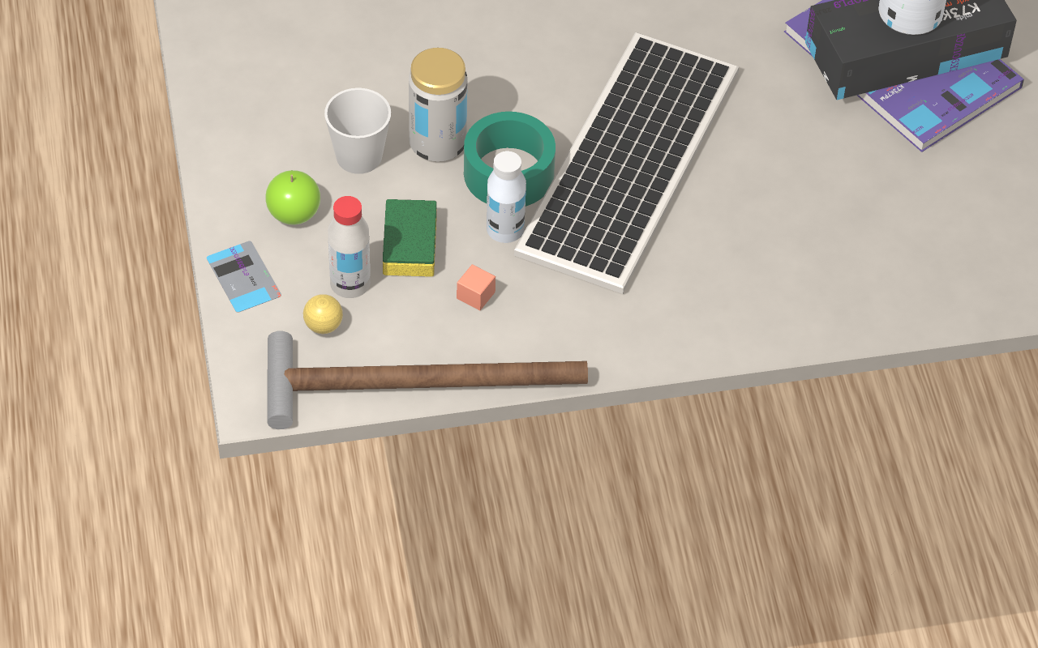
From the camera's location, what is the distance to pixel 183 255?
426.3cm

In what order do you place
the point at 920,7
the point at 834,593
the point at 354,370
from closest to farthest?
the point at 354,370 < the point at 920,7 < the point at 834,593

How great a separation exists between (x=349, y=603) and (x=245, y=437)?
3.036ft

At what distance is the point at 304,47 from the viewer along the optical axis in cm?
335.8

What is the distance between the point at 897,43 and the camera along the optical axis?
3276 millimetres

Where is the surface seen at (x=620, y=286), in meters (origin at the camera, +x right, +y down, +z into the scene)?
(0.111, -0.041, 3.140)

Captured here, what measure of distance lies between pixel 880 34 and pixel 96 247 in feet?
4.754

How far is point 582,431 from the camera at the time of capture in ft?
13.419

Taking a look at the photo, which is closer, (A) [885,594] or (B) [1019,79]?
(B) [1019,79]

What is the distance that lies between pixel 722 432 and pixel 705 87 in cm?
89.4

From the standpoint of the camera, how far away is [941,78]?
10.928ft

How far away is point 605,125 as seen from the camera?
327.4 centimetres

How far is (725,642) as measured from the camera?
3.886m

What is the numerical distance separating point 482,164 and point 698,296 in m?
0.282

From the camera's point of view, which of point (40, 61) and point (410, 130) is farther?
point (40, 61)

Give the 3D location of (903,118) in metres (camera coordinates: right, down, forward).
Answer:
(0.441, -0.235, 3.293)

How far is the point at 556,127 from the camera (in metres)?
3.293
